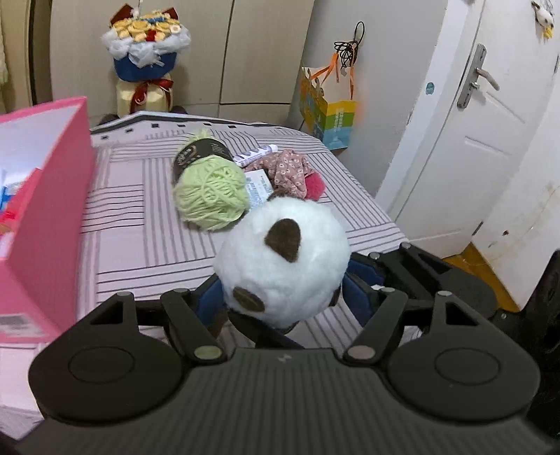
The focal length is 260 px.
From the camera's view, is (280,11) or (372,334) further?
(280,11)

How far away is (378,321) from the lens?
0.074m

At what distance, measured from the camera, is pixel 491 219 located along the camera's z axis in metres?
1.156

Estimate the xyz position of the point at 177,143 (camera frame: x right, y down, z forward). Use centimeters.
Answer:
(-17.6, -12.0, 40.0)

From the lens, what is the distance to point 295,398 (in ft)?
0.141

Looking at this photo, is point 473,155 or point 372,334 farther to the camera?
point 473,155

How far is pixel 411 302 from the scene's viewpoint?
0.302ft

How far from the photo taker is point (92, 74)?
0.643 m

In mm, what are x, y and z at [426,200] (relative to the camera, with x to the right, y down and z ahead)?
(526, -54, 856)

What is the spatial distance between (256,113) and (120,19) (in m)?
0.724

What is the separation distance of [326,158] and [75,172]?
403mm

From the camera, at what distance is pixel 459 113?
616 mm

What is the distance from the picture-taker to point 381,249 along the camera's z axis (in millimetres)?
314

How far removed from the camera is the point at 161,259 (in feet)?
0.768

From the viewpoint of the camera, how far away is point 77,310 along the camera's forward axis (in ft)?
0.539

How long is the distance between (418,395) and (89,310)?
0.791 feet

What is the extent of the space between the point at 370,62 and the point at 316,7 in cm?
49.6

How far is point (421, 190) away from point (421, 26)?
1.770 ft

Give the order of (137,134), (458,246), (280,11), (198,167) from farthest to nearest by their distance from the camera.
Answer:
(458,246)
(280,11)
(137,134)
(198,167)

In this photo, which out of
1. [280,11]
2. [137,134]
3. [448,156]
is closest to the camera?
[137,134]

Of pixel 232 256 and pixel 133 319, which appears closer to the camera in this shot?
pixel 133 319

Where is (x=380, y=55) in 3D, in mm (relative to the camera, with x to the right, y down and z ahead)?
(290, -476, 635)

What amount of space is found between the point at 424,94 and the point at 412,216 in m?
0.476
